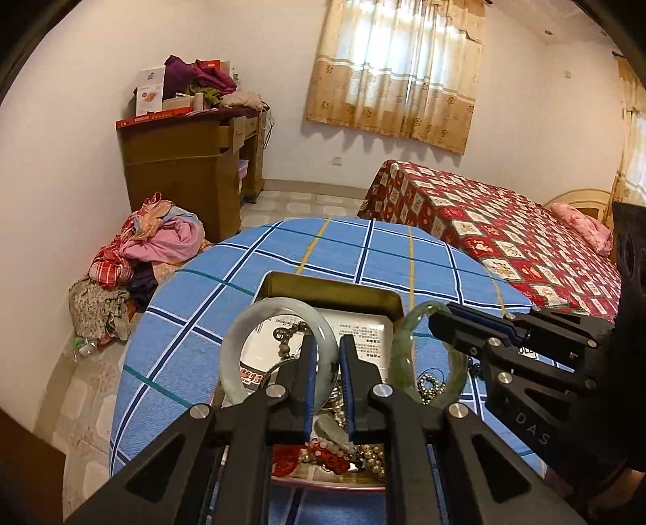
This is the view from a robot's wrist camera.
The image puts the surface at 314,381 at a depth of 0.09 m.
The estimated depth of the surface at 323,322 from the camera is 0.13 m.
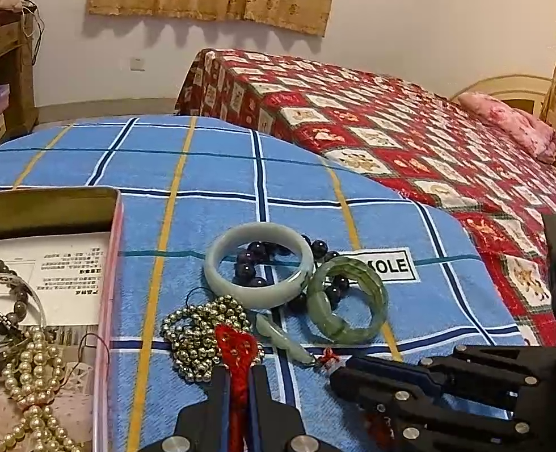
The image puts the surface at 75,194 at a depth of 0.21 m.
The estimated depth of the surface at 436,100 from the camera is 1.62 m.
